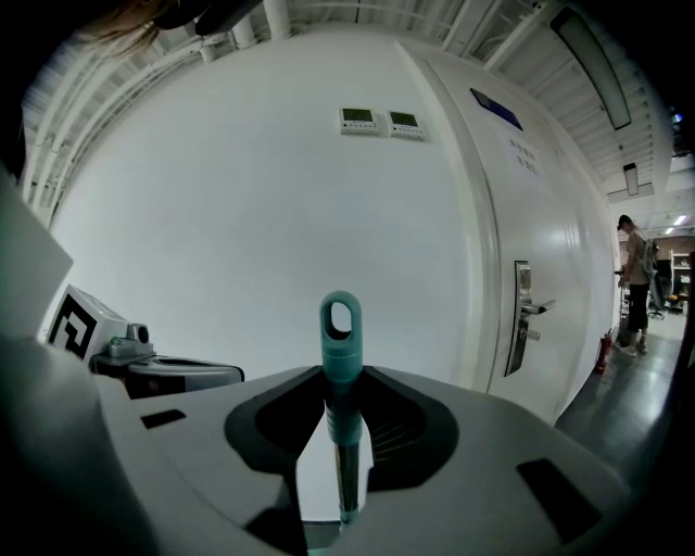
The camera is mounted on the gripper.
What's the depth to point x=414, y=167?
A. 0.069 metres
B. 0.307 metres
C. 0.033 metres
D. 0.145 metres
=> B
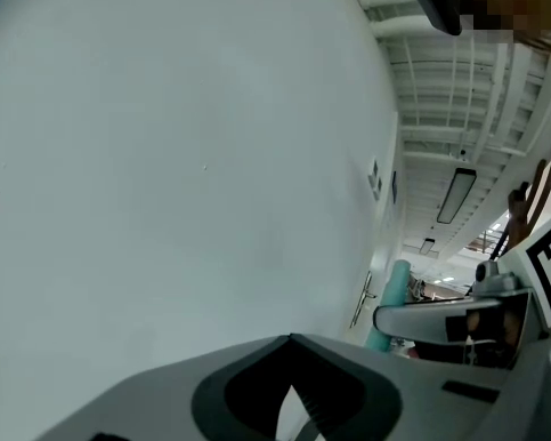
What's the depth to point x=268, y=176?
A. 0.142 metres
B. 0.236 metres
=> B
